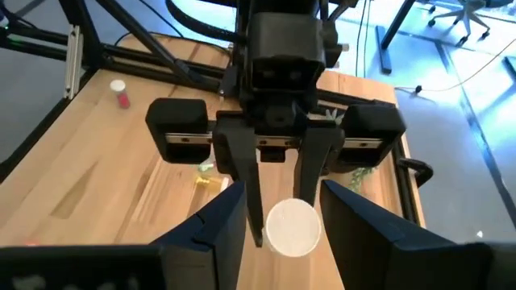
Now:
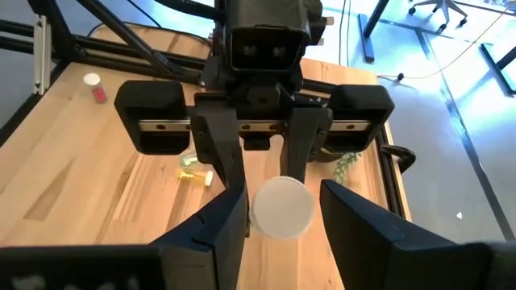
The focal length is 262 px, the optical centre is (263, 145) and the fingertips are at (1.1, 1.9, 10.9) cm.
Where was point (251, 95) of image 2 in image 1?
[269, 114]
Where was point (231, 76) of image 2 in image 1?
[250, 94]
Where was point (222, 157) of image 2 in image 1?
[239, 171]
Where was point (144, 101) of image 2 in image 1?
[172, 118]
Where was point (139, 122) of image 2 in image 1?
[166, 135]
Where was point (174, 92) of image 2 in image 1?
[199, 110]
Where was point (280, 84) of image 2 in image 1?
[296, 103]
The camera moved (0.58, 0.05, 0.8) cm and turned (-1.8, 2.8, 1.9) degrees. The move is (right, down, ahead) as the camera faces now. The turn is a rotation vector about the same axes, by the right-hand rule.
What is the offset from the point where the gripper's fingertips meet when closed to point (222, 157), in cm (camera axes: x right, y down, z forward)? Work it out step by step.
In image 1: (239, 171)
Lens distortion: small
With the camera's turn undone = (239, 171) rotated by (1.8, -2.8, -1.9) degrees = (227, 164)
Parallax in y = 164 − 157 = 7 px, too small to triangulate
Depth ≈ 16.9 cm
Right of the camera = (x − centre x) × depth / focal length = (222 − 263) × 16.9 / 262 = -2.6 cm
Down from the camera = (y − centre y) × depth / focal length = (157 − 145) × 16.9 / 262 = 0.8 cm
From the fingertips = (right, down, depth) − fingertips = (-2.6, 0.8, 16.9) − (1.1, 1.9, 10.9) = (-3.7, -1.1, 6.0) cm
Is that point where the fingertips would close? no
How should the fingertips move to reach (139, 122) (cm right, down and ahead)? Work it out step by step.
In image 1: (166, 135)
Lens distortion: small, but the point shifts too little to triangulate reliably
Depth ≈ 17.9 cm
Right of the camera = (x − centre x) × depth / focal length = (139 − 263) × 17.9 / 262 = -8.5 cm
Down from the camera = (y − centre y) × depth / focal length = (122 − 145) × 17.9 / 262 = -1.6 cm
From the fingertips = (right, down, depth) − fingertips = (-8.5, -1.6, 17.9) − (1.1, 1.9, 10.9) = (-9.6, -3.5, 7.0) cm
Is that point where the fingertips would close? no
